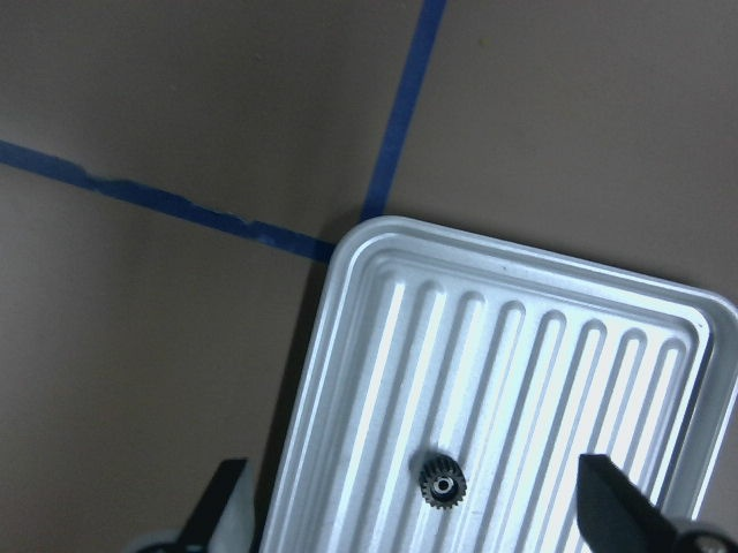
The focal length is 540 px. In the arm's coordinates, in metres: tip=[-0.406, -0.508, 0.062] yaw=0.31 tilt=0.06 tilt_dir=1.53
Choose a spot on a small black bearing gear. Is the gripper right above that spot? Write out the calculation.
Small black bearing gear: pixel (442, 477)
Going straight down, the gripper lands at: (395, 398)
Error right in the picture ~ 0.019 m
Error up in the picture ~ -0.035 m
Picture right, in the arm's axes = (cos(yaw), sin(yaw)) = (cos(0.31), sin(0.31)) = (0.952, 0.305)
Picture up, in the arm's axes = (-sin(yaw), cos(yaw)) = (-0.305, 0.952)
Move = error right * picture right + error up * picture up = 0.019 * (0.952, 0.305) + (-0.035) * (-0.305, 0.952) = (0.029, -0.028) m
New position = tip + move = (-0.406, -0.508) + (0.029, -0.028) = (-0.377, -0.536) m
Distance to move = sqrt(0.029**2 + (-0.028)**2) = 0.040 m
Lined up (within 0.02 m)? 0.040 >= 0.02, so no
